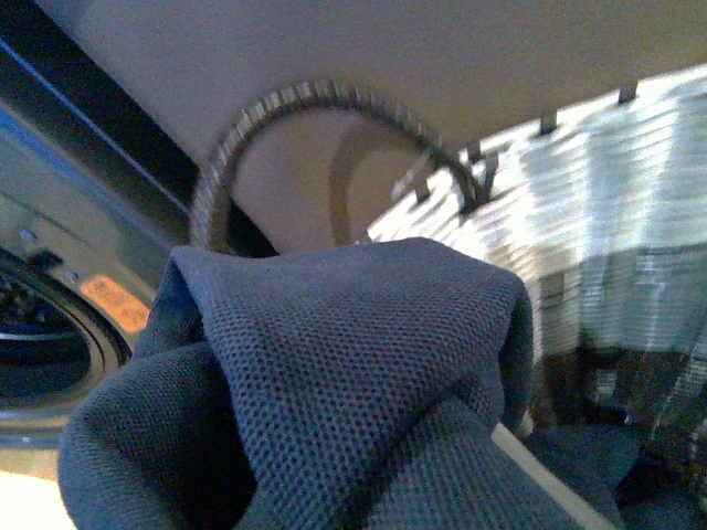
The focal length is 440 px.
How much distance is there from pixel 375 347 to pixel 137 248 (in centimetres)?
25.7

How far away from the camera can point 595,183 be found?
233mm

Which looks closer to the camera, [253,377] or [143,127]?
[253,377]

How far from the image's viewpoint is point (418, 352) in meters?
0.064

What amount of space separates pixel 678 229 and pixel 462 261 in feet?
0.717

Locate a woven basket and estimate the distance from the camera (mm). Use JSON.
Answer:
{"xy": [619, 220], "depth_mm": 253}

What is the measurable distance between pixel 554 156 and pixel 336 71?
113mm

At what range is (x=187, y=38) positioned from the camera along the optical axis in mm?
193

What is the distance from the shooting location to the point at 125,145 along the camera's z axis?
23.9 centimetres

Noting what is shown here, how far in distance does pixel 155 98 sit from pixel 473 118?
160 mm

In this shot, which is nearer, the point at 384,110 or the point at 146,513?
the point at 146,513

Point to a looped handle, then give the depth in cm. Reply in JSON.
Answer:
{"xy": [320, 95], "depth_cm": 17.3}

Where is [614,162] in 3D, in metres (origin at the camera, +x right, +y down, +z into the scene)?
(0.133, -0.055, 0.222)

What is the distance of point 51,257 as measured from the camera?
0.281 m

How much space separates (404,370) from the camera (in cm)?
6.1

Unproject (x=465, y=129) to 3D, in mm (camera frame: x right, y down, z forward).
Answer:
(58, -73, 229)

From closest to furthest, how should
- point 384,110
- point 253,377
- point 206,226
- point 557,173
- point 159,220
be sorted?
point 253,377 → point 206,226 → point 384,110 → point 557,173 → point 159,220

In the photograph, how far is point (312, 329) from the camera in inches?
2.57

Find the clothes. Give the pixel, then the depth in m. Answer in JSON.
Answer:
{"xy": [355, 377], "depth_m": 0.060}

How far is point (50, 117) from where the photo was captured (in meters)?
0.212
